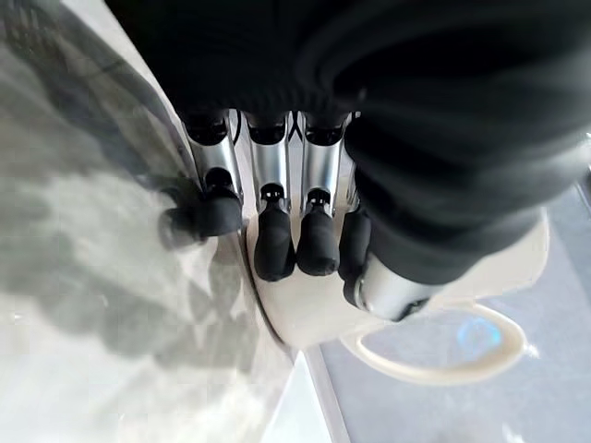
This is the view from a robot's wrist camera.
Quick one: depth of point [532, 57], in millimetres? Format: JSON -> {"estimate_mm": 39}
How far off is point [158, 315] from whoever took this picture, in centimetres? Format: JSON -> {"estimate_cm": 8.8}
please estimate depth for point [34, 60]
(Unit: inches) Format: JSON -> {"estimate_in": 2.7}
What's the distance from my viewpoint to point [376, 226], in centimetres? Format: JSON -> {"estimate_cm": 7.4}
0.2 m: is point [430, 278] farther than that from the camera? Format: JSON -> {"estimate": false}
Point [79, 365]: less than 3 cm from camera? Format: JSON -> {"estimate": false}
